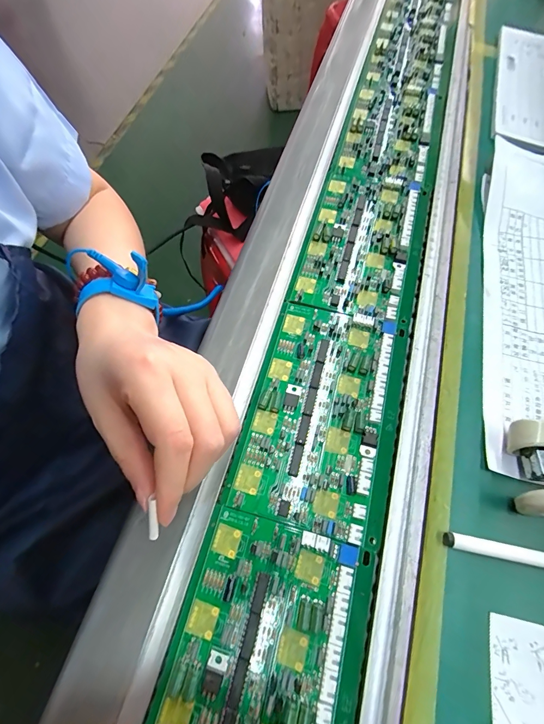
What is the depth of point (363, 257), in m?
0.30
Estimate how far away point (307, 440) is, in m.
0.24
